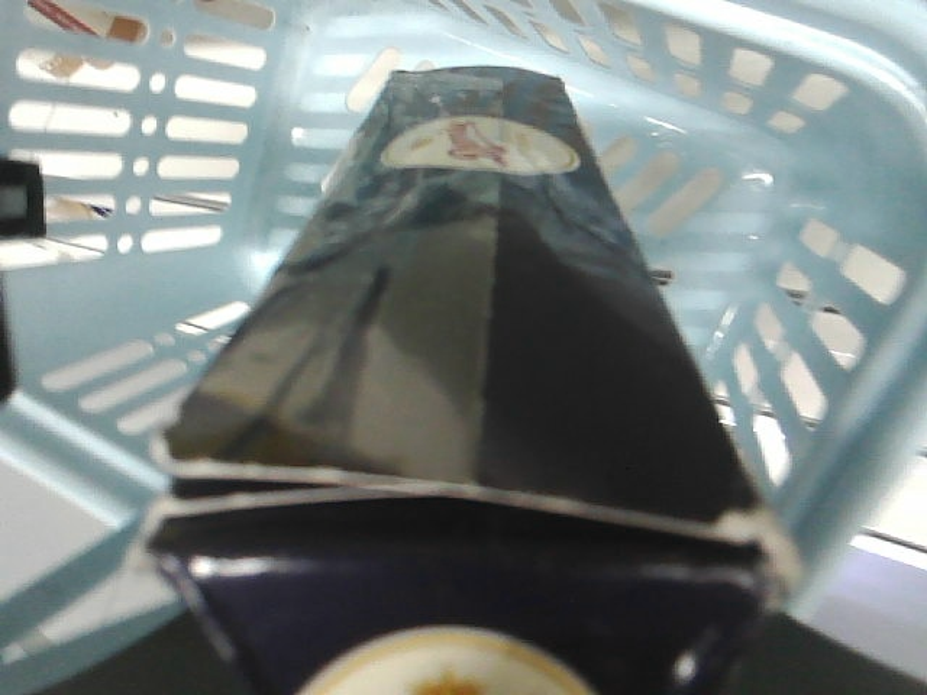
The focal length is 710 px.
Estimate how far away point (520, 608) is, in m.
0.061
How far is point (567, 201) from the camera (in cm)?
11.2
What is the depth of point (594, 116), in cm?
27.6
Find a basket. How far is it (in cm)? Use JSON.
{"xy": [132, 233], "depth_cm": 28.1}
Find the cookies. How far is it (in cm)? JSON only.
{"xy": [464, 320], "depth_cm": 7.9}
